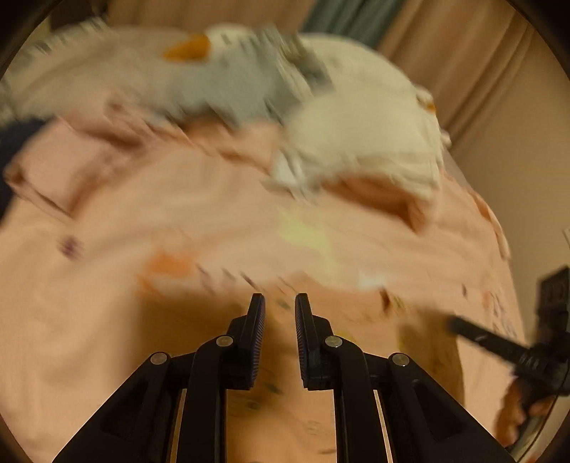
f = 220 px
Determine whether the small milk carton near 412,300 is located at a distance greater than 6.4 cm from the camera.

This photo doesn't show any small milk carton.

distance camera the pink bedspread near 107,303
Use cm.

Around 13.2 cm.

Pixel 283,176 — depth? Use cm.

Pixel 283,176 sits about 27.4 cm away.

